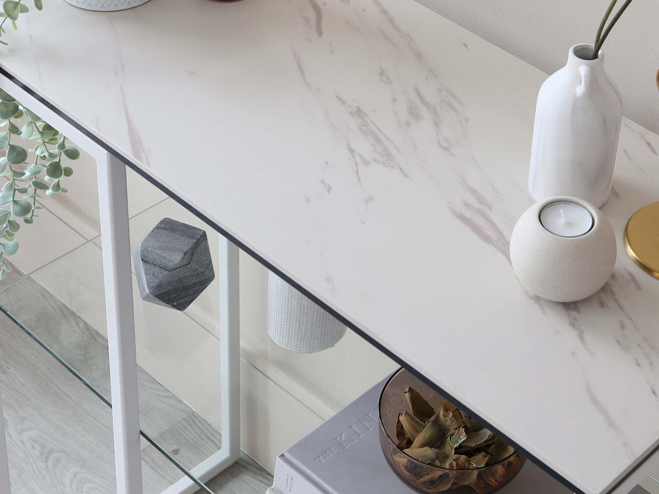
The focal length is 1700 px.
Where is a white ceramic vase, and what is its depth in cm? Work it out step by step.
Position in the image: (576, 131)
Edge pixels: (569, 192), (586, 44)
Span in the image = √((586 - 569)² + (192 - 44)²) = 149 px
Actual span ≈ 11.8 cm
Depth = focal length · actual span / span in the image = 1700 · 11.8 / 149 = 134.6 cm
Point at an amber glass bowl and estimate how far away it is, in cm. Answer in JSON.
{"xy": [434, 474], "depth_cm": 144.5}
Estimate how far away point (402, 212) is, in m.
1.401
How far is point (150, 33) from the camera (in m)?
1.582
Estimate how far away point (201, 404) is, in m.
1.611
